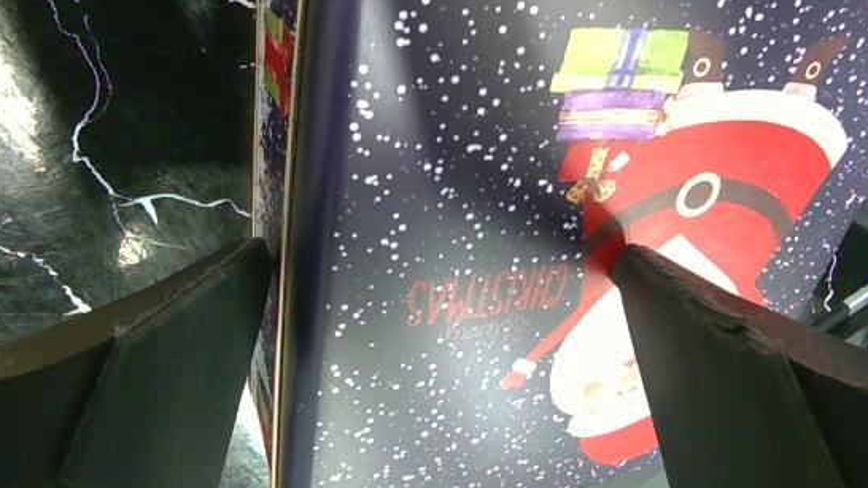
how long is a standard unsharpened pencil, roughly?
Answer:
A standard unsharpened pencil is about 19 cm (7.5 in) long.
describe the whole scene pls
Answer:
Two dark gripper fingers reach in from the bottom over a dark, white-speckled Christmas box or tin with a gold-colored edge. The top has an upside-down Santa holding gifts, next to red lettering. It rests on a shiny black surface with white marble-like veins.
For alignment with the Santa lid at (x=577, y=205), what lateral step should the arm take (millimeters)?
Answer:
right 29 millimetres
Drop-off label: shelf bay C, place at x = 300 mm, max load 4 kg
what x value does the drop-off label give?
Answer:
300 mm
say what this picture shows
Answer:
A close-up of a Christmas-themed box or tin with a Santa on top, sitting on a black marble-look surface with two dark gripper fingers in front.
